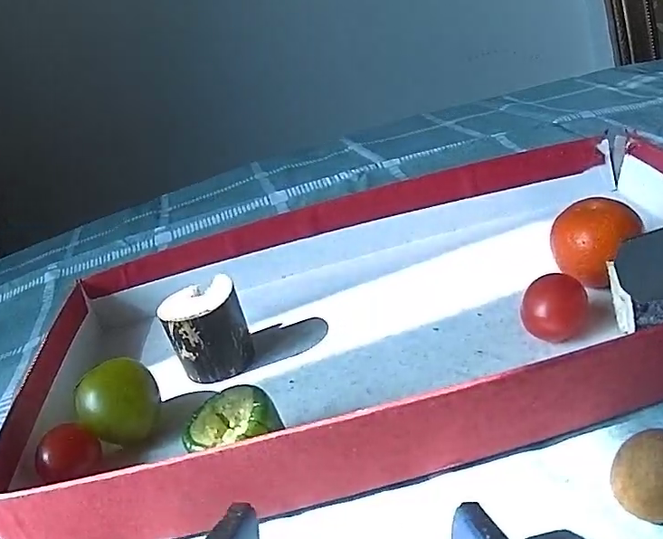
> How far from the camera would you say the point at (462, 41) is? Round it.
1.10 meters
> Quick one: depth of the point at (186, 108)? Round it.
1.17 meters
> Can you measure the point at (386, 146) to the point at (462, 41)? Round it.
0.61 meters
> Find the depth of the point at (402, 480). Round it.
0.20 meters
